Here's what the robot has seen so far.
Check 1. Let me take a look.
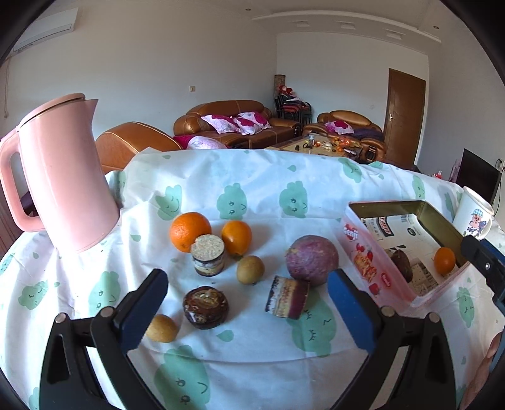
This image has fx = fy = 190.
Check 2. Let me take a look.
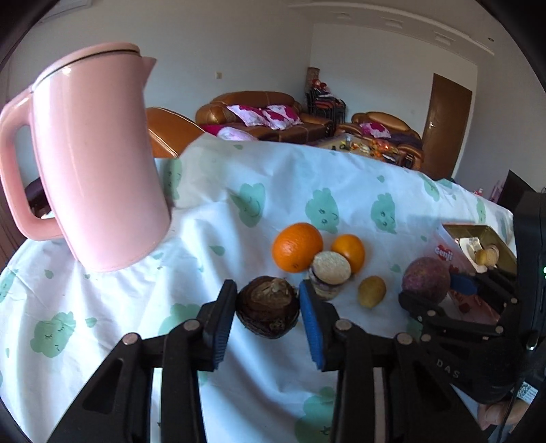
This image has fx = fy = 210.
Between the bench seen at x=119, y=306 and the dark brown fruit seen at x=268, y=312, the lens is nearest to the dark brown fruit.
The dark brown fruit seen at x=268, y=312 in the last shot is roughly 3.6 cm across.
